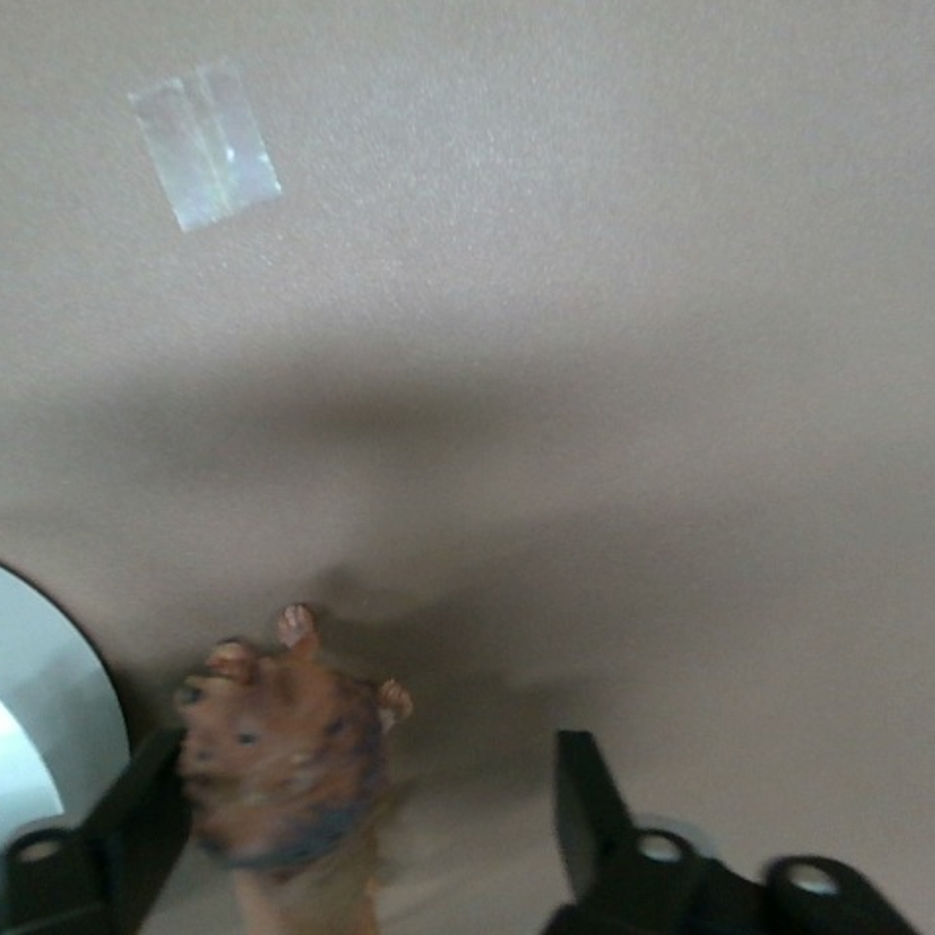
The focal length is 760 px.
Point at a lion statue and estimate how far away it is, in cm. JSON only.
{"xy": [281, 759], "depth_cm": 12.0}
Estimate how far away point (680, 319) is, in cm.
17.7
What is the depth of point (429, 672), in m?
0.191
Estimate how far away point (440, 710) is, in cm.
19.4
